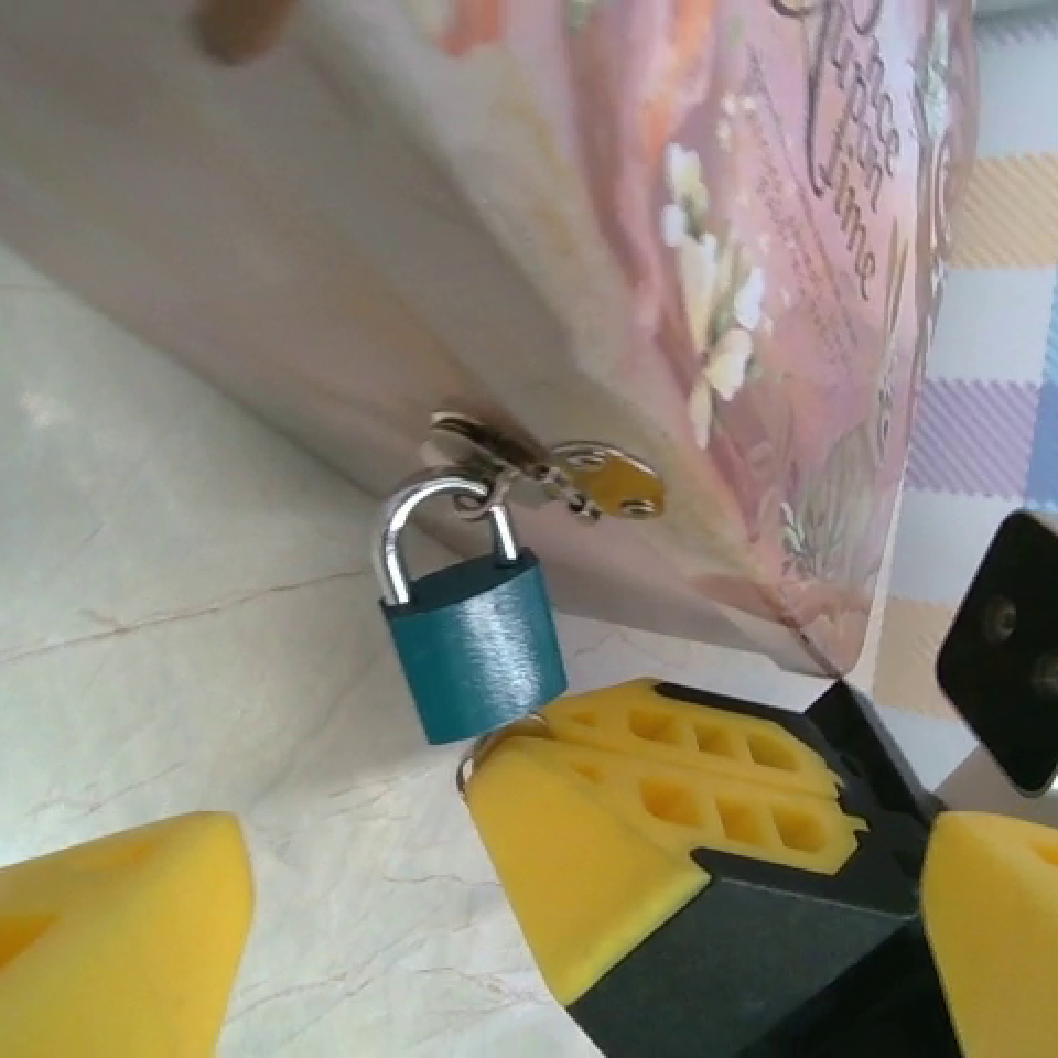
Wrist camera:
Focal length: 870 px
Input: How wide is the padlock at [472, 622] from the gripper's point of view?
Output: 23 mm
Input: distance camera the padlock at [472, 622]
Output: 124 mm
